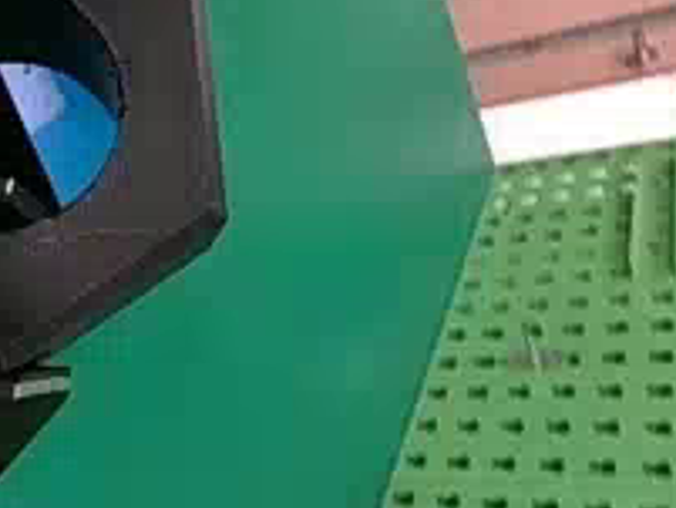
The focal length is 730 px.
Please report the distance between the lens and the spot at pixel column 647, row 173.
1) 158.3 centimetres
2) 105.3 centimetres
2
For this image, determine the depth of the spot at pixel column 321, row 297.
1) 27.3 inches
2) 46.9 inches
1
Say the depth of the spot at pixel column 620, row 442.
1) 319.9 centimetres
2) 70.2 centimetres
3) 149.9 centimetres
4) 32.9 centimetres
2
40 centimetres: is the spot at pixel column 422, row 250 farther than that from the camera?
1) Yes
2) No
1
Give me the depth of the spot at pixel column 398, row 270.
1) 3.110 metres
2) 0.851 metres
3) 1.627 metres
2
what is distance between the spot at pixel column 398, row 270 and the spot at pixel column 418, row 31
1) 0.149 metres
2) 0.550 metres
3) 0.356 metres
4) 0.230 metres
3
